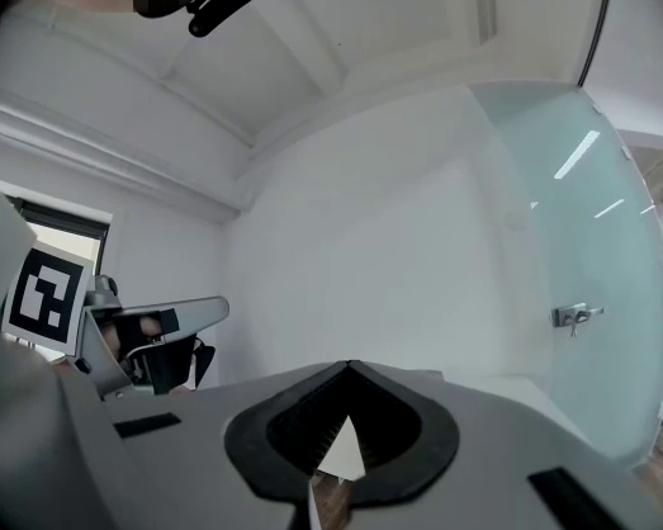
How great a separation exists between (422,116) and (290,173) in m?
1.054

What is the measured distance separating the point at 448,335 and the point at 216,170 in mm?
2414

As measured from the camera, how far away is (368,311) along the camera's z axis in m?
0.962

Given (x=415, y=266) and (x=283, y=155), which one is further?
(x=283, y=155)

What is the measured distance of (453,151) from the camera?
852mm

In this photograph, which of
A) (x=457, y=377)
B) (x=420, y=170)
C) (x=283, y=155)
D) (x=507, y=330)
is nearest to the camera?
(x=507, y=330)

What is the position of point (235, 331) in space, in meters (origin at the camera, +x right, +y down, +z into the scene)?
(-0.819, 0.556, 1.496)

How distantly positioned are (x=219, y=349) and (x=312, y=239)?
1.377 m

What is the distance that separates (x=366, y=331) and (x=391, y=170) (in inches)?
36.25

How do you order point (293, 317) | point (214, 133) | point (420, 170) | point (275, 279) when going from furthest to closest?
1. point (214, 133)
2. point (275, 279)
3. point (293, 317)
4. point (420, 170)

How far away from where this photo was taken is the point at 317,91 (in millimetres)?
1747

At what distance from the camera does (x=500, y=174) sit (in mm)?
710

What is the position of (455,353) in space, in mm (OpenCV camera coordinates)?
(554, 399, 713)

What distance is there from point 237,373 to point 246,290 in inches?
27.96

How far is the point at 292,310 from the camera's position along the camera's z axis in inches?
47.80

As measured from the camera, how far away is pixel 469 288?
28.87 inches

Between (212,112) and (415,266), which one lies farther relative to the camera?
(212,112)

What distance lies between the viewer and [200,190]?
1.397 metres

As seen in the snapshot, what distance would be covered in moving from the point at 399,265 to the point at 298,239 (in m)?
0.698

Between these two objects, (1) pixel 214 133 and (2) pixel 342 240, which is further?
(1) pixel 214 133

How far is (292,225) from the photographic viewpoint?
134.0cm

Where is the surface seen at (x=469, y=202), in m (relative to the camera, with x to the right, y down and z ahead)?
(0.674, -0.315, 0.783)

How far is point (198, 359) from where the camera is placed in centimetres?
108.9
